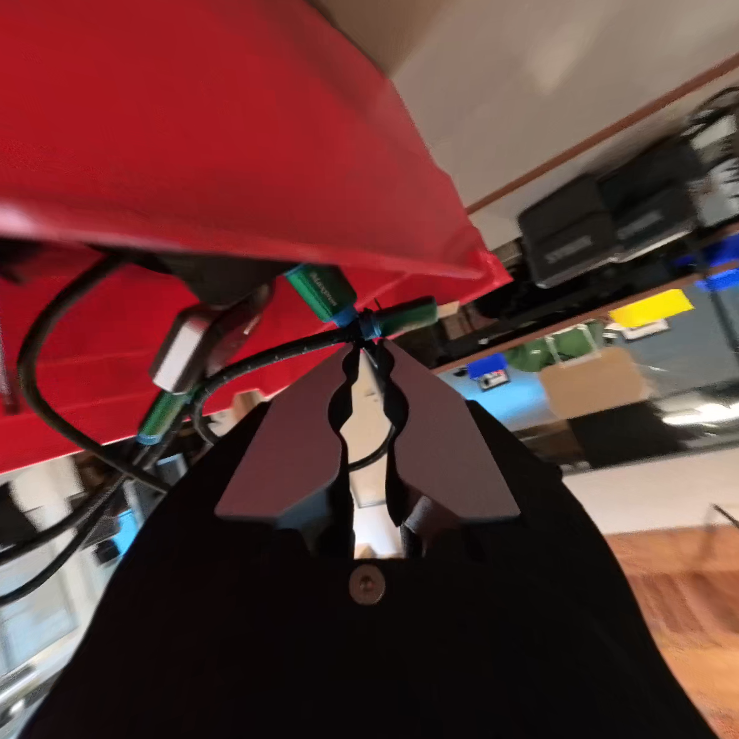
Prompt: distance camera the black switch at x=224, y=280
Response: Roughly 9.4 centimeters.

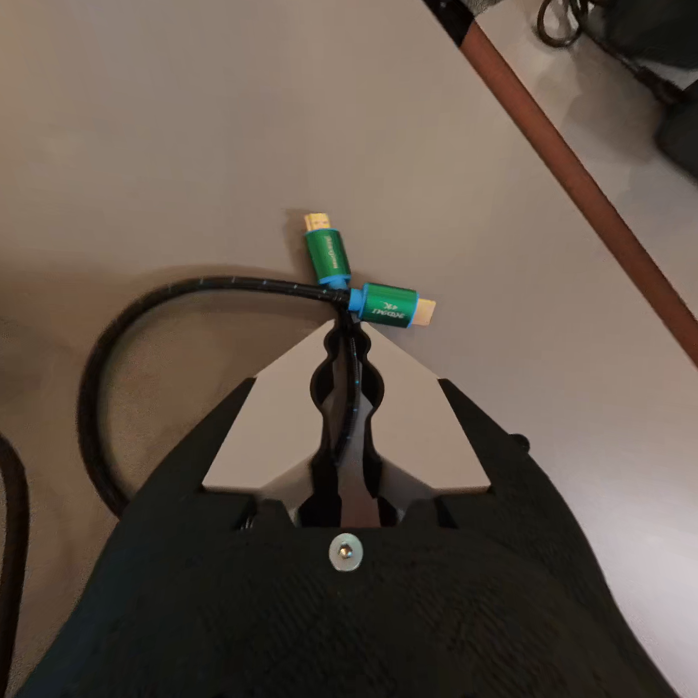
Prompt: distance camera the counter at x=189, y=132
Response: Roughly 15.4 centimeters.

